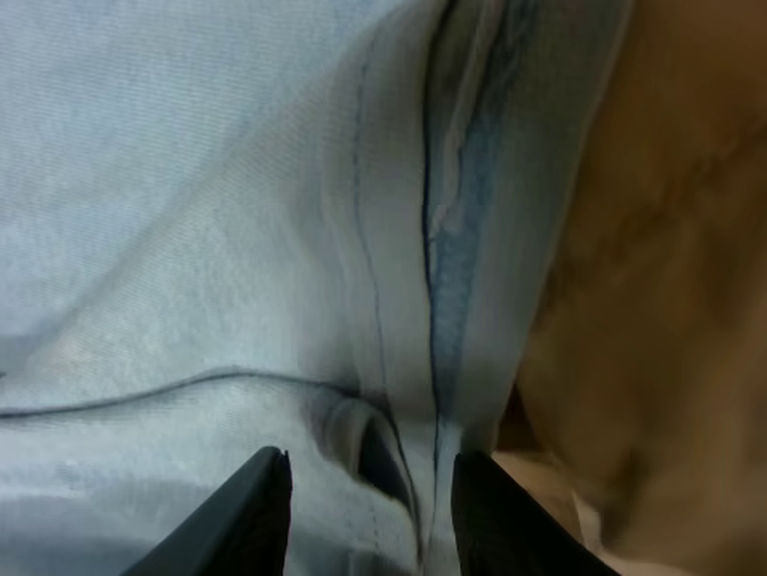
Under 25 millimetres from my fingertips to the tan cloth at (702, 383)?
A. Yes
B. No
B. No
